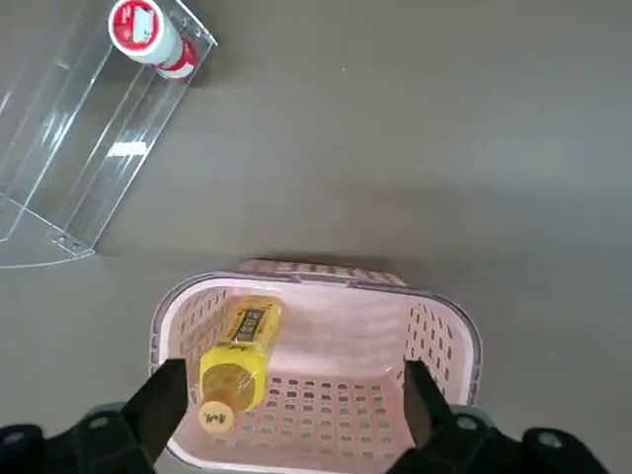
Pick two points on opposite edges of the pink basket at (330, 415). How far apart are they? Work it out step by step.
True size ≈ 30.0 cm
Edge pixels: (150, 366), (480, 366)
Size in the image = 480 - 150 = 330 px
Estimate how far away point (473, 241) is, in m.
0.502
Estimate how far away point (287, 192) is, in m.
0.494
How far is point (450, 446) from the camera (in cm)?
8.7
